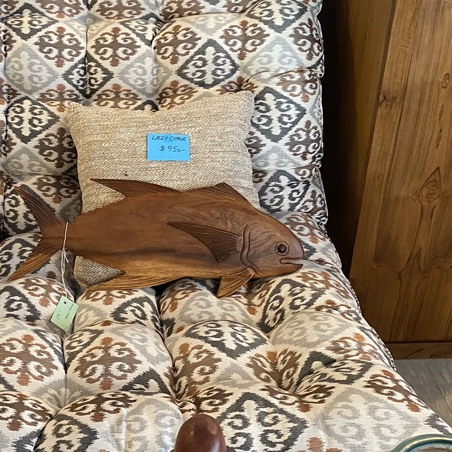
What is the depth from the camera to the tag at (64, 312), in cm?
166.5
